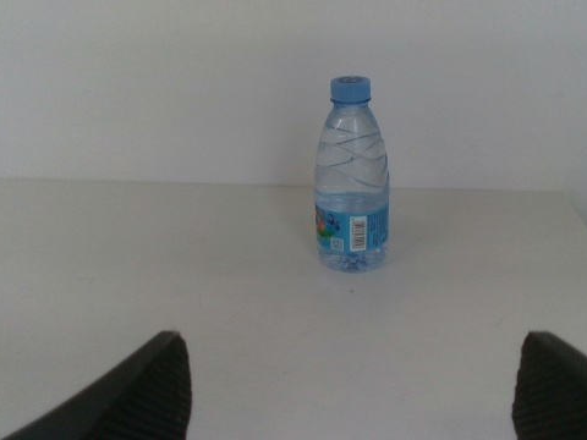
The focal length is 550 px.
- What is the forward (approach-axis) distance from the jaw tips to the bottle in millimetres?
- 338 millimeters
